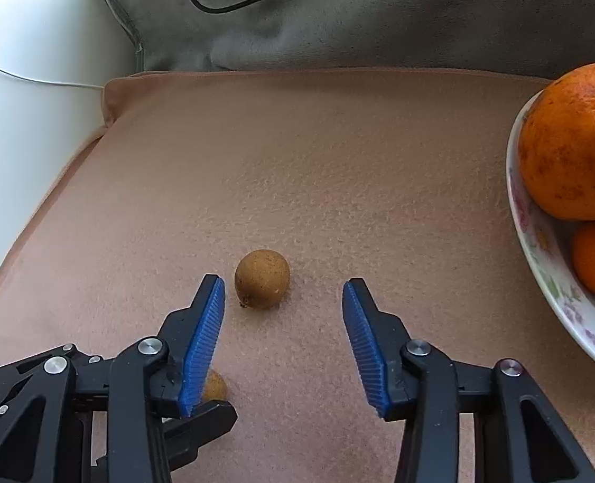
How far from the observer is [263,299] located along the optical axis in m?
0.150

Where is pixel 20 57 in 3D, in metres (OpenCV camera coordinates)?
(-0.309, -0.194, 0.217)

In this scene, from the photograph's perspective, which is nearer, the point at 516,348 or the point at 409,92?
the point at 516,348

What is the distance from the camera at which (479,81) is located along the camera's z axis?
174mm

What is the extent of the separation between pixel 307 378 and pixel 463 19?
0.697ft

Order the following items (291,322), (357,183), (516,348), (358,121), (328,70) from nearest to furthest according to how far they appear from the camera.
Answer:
(516,348) → (291,322) → (357,183) → (358,121) → (328,70)

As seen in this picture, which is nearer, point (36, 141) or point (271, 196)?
point (271, 196)

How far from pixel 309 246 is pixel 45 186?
0.344 metres

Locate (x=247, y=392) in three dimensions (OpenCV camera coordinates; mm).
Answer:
(-22, 72, 140)

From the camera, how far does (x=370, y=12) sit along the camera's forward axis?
0.163 m

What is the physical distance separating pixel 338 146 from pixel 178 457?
190mm

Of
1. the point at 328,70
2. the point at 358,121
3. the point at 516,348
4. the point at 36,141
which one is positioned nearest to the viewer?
the point at 516,348

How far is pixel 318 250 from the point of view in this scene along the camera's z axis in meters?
0.169

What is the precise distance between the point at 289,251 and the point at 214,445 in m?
0.108

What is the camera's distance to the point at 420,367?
75 mm

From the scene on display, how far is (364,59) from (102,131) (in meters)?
0.327

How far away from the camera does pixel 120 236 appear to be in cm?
22.8

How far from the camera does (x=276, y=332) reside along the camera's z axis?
153 millimetres

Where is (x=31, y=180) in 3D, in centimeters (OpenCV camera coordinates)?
(-31.3, -6.1, 28.5)

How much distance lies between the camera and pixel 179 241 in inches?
8.07

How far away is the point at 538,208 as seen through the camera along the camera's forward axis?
0.374ft

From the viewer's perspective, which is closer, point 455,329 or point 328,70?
point 455,329

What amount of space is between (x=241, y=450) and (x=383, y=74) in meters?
0.250
